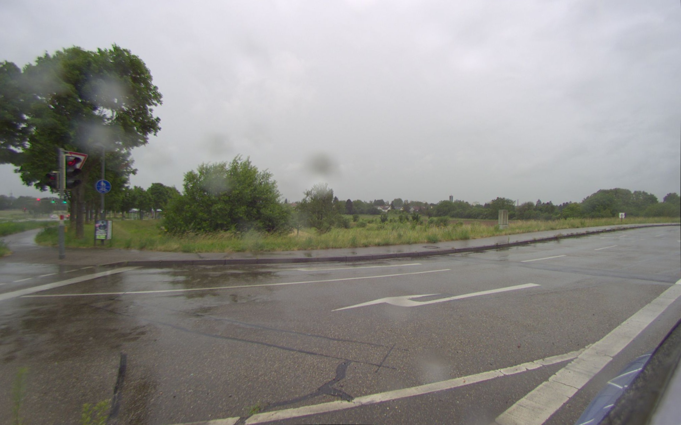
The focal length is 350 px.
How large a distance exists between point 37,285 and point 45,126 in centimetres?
1033

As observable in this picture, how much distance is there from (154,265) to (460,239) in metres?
13.3

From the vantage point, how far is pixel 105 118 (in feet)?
62.5

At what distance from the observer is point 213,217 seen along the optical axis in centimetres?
2115

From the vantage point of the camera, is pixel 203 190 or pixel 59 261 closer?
pixel 59 261

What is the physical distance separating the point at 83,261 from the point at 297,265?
7.20 meters

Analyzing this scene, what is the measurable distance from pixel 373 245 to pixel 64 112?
51.3 ft

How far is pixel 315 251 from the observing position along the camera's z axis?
13.7 m

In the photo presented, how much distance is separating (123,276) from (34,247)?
37.2 ft

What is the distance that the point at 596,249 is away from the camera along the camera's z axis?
547 inches

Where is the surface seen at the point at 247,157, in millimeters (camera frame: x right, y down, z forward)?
(-6575, -3622, 26023)

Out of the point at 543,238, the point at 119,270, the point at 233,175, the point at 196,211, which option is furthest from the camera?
the point at 233,175

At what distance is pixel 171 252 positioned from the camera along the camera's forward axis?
13192 millimetres

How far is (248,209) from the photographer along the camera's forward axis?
2183 cm

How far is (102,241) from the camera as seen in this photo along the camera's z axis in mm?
17842

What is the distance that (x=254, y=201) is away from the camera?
23064 mm

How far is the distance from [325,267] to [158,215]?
54.0 feet

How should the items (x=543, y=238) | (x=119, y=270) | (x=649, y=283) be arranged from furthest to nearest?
(x=543, y=238) → (x=119, y=270) → (x=649, y=283)

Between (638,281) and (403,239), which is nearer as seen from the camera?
(638,281)

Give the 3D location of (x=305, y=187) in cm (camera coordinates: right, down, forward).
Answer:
(-417, -272, 4865)

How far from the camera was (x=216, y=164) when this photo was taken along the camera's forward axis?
82.9 feet

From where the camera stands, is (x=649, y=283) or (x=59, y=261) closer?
(x=649, y=283)

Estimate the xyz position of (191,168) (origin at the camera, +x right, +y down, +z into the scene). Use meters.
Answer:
(-10.20, -2.70, 24.91)
